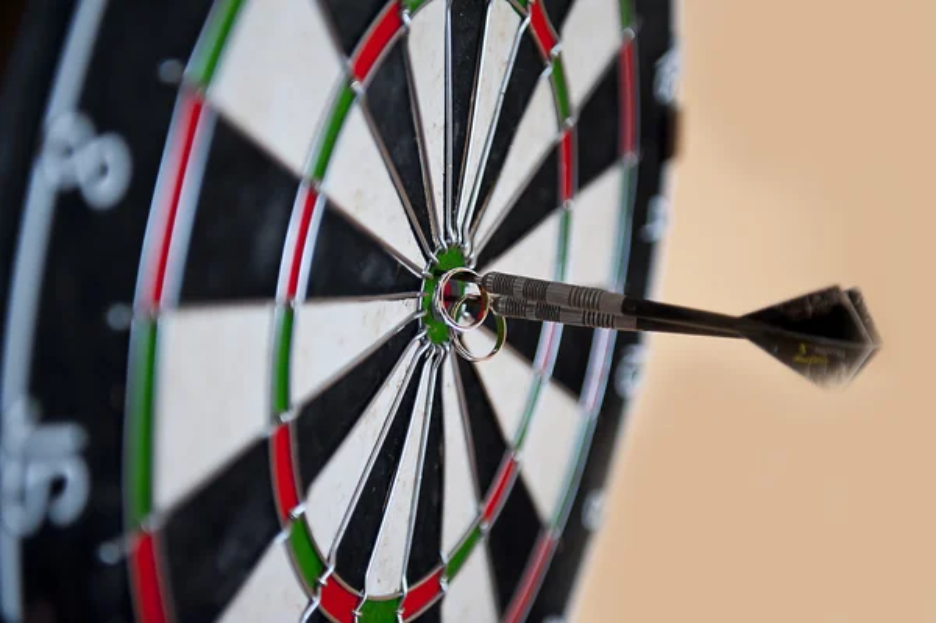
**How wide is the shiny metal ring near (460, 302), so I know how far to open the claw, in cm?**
My estimate is 2 centimeters.

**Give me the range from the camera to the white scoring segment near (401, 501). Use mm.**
Approximately 525 millimeters.

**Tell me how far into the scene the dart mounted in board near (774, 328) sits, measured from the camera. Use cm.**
46 centimeters from the camera.

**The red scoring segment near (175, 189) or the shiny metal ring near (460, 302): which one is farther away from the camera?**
The more distant is the shiny metal ring.

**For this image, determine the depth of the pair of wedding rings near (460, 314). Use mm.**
Roughly 532 millimeters from the viewpoint.

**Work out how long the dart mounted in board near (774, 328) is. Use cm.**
Maybe 13 centimeters.

